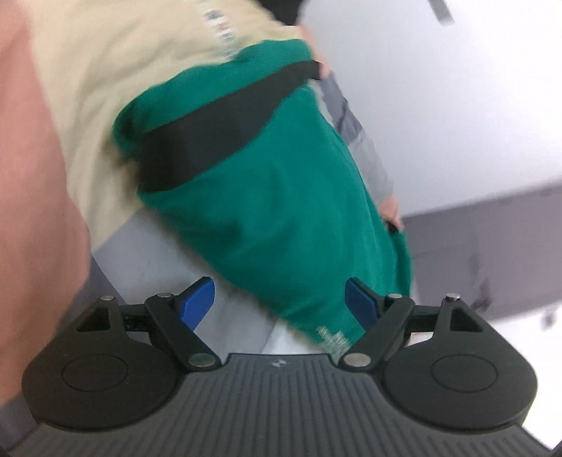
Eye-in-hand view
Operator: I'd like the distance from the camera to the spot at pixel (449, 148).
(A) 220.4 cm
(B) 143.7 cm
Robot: (B) 143.7 cm
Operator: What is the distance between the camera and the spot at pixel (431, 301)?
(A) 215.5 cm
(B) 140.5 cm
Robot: (B) 140.5 cm
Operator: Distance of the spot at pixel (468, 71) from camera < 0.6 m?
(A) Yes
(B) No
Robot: (B) No
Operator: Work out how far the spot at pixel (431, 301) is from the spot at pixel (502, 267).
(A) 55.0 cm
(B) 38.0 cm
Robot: (A) 55.0 cm
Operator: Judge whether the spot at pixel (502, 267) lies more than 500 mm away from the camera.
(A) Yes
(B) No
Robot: (A) Yes
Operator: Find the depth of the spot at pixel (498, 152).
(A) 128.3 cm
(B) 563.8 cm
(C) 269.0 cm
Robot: (A) 128.3 cm
